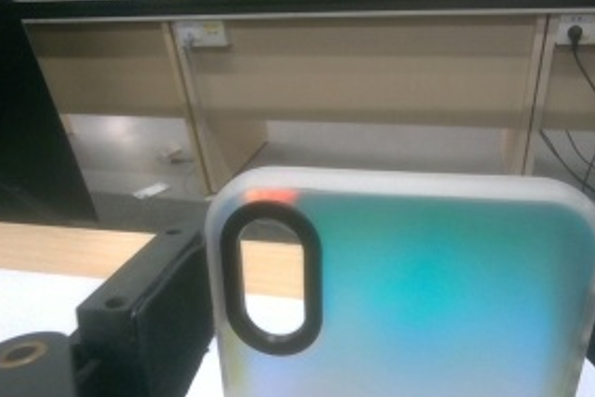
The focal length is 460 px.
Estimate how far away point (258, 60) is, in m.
1.538
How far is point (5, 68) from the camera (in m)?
1.206
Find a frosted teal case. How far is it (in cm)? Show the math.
Position in the image: (406, 328)
Edge pixels: (214, 315), (593, 315)
Apparent size = 593 - 214 = 379 px
Physical size ≈ 6.8 cm
Depth = focal length × physical size / apparent size = 460 × 6.8 / 379 = 8.3 cm
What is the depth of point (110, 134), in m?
2.522
